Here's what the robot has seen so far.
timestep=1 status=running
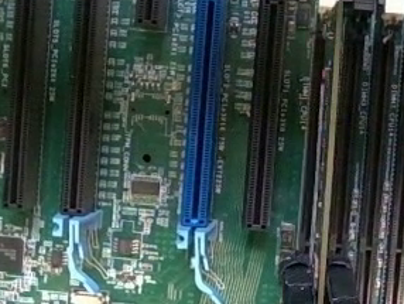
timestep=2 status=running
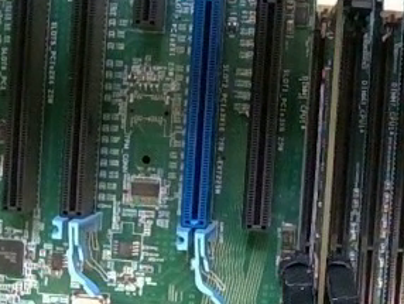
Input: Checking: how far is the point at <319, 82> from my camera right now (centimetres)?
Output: Somewhere near 18.5 centimetres.
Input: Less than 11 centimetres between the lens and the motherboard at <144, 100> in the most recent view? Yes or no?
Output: No
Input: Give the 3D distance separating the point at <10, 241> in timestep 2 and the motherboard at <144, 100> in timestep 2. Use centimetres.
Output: It's about 6.8 centimetres.
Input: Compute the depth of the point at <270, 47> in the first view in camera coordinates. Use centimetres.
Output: Looks like 18.4 centimetres.
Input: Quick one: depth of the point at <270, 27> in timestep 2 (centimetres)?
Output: It's about 18.2 centimetres away.
